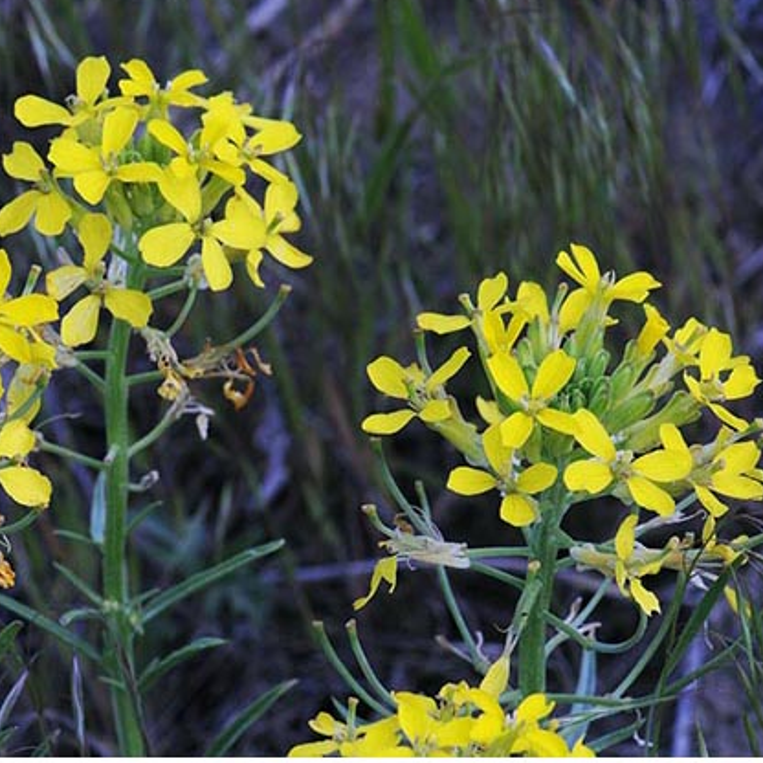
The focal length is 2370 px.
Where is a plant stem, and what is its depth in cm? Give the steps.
Pixel: (120, 540)
Edge pixels: (127, 756), (131, 265)
Apparent size = √((131 - 127)² + (756 - 265)²) = 491 px
True size ≈ 8.0 cm
Depth = focal length · true size / apparent size = 2370 · 8.0 / 491 = 38.6 cm
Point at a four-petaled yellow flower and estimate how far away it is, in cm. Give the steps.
Pixel: (96, 285)
Edge pixels: (88, 215), (96, 336)
Apparent size = √((96 - 88)² + (336 - 215)²) = 121 px
True size ≈ 1.9 cm
Depth = focal length · true size / apparent size = 2370 · 1.9 / 121 = 37.2 cm
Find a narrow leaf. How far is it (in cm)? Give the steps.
Pixel: (208, 578)
Edge pixels: (143, 613), (281, 540)
Apparent size = √((281 - 143)² + (613 - 540)²) = 156 px
True size ≈ 2.6 cm
Depth = focal length · true size / apparent size = 2370 · 2.6 / 156 = 39.5 cm
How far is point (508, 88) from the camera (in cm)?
48.0
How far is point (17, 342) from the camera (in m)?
0.338
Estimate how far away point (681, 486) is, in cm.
35.7
